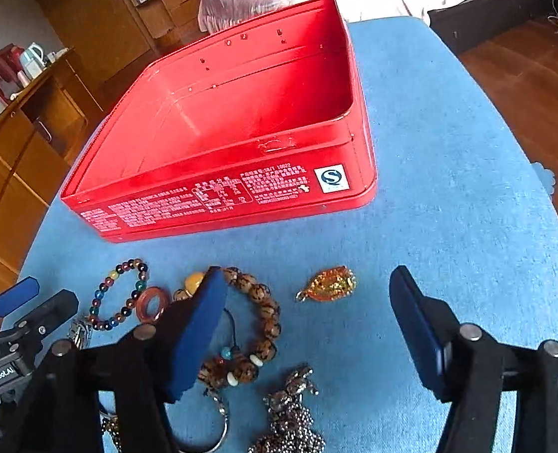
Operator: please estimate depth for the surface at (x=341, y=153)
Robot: 14.7 cm
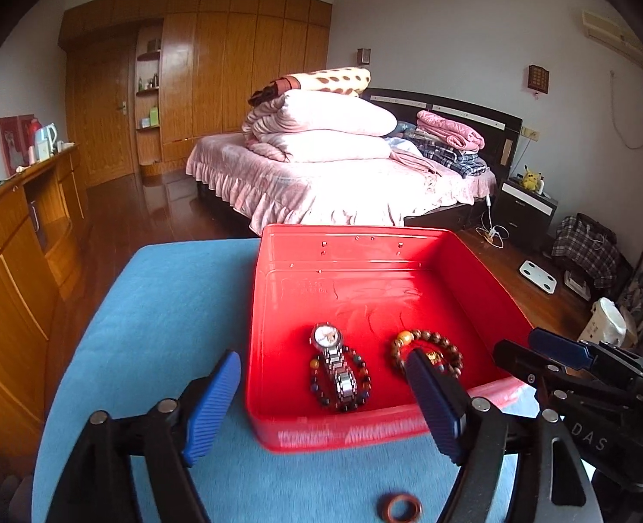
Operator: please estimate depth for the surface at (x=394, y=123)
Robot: 122.3 cm
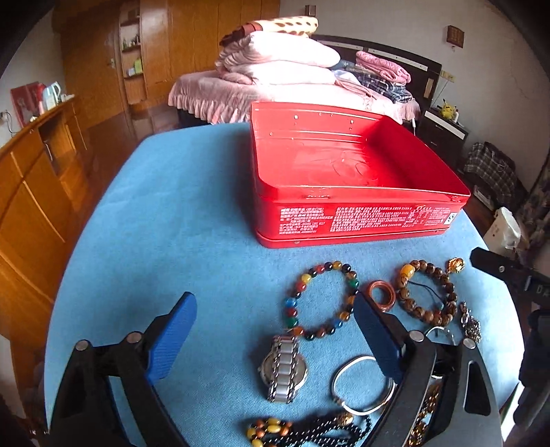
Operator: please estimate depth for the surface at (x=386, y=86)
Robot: 117.6 cm
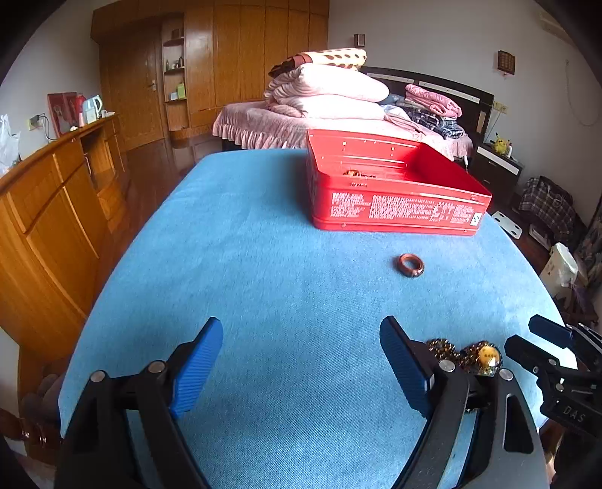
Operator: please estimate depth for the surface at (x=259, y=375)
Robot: 14.1 cm
